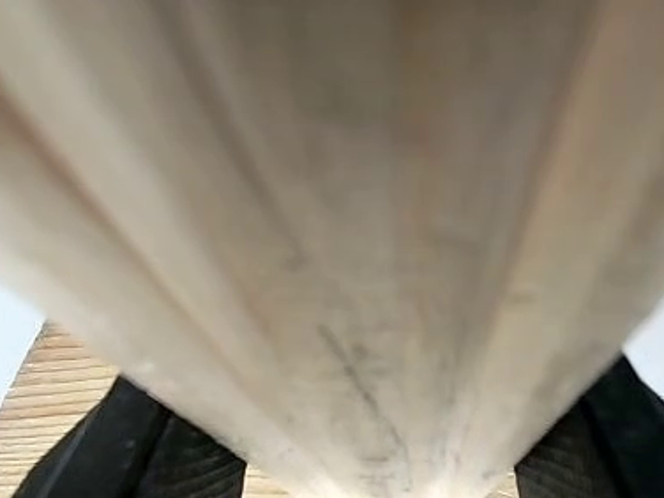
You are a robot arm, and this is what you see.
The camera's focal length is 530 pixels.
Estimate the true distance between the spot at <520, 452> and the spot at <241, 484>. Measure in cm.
4.1 centimeters
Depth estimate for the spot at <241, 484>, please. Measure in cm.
7.9 centimeters
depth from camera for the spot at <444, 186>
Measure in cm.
4.1 centimeters
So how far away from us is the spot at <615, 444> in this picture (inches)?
2.3 inches
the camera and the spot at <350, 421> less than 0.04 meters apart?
no
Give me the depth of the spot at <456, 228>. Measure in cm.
4.4 centimeters
